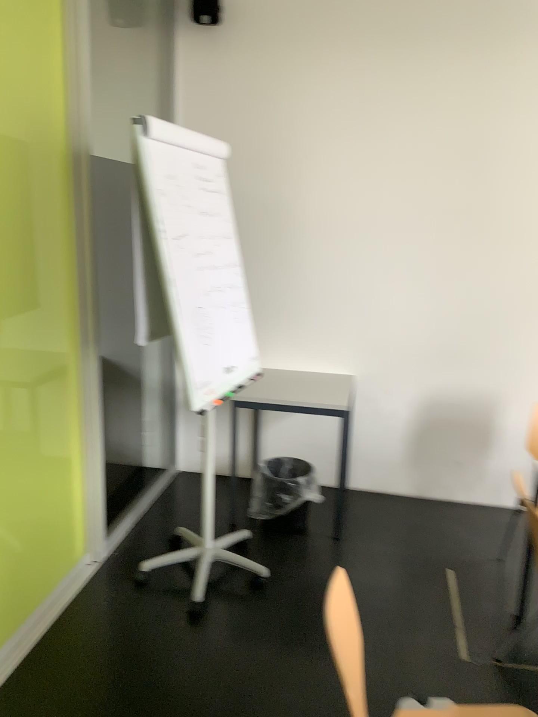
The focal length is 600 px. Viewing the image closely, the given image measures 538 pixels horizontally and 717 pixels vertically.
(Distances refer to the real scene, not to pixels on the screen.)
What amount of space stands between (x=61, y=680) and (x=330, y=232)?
2.47 metres

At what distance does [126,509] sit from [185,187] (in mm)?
1796

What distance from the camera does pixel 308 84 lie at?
322cm

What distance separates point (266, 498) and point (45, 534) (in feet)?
3.82

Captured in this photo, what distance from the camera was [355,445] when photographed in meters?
3.59

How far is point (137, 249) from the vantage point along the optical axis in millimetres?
3354

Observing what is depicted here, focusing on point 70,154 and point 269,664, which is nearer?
point 269,664

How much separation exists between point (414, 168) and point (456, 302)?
77 cm

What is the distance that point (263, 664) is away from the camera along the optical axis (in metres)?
2.20

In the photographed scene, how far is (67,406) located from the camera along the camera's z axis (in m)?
2.39

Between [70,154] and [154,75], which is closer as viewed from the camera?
[70,154]

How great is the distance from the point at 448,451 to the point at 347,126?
75.8 inches

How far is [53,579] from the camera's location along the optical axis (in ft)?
8.16

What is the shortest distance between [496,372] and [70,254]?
232cm

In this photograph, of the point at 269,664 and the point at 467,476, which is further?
the point at 467,476

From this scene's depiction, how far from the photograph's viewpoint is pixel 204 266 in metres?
2.45

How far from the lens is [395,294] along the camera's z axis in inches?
132

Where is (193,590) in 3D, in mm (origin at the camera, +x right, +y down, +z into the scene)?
(-319, 1028, 2553)

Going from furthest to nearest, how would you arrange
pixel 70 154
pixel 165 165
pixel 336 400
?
pixel 336 400 > pixel 70 154 > pixel 165 165

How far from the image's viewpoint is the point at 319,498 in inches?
139

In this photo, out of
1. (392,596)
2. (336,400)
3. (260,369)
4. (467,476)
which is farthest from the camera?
(467,476)

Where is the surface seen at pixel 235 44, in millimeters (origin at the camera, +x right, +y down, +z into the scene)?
(-177, -1665, 3250)

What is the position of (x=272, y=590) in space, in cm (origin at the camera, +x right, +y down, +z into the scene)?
(2, 106, 263)
